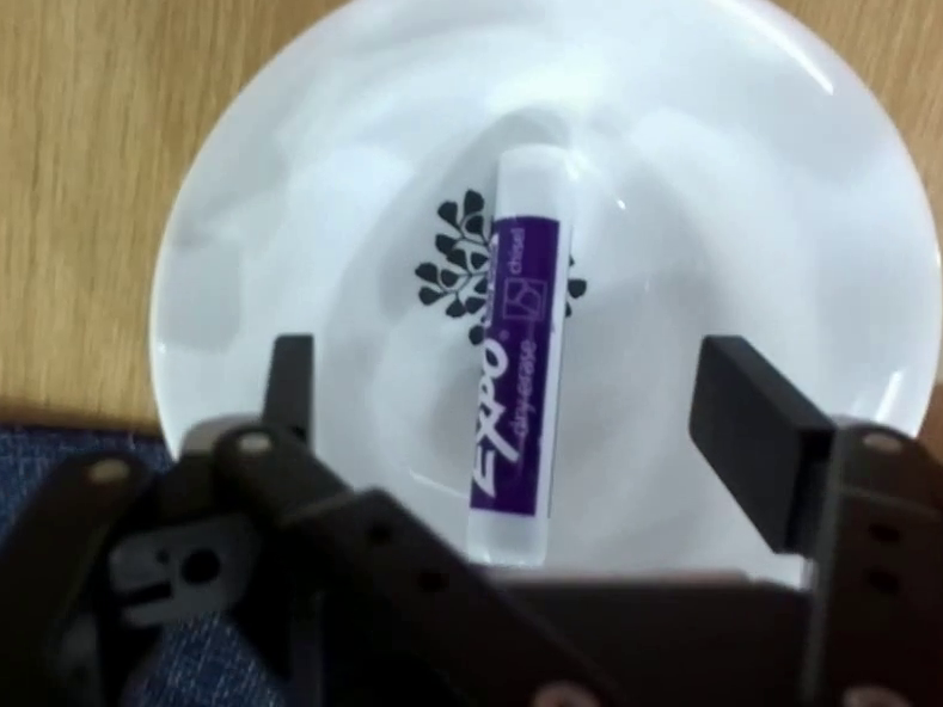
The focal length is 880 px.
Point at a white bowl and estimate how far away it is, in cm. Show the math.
Location: (598, 51)
Opposite edges: (194, 165), (938, 343)
Span in pixels = √((938 - 194)² + (343 - 165)²) = 765 px
Physical span ≈ 14.0 cm
Depth = focal length · physical span / span in pixels = 880 · 14.0 / 765 = 16.1 cm
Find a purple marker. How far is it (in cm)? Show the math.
Location: (512, 434)
Opposite edges: (483, 352), (559, 358)
Span in pixels = √((559 - 483)² + (358 - 352)²) = 76 px
Physical span ≈ 1.5 cm
Depth = focal length · physical span / span in pixels = 880 · 1.5 / 76 = 17.4 cm
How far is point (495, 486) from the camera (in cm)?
17.0
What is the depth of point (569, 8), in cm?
15.5
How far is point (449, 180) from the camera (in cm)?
20.5
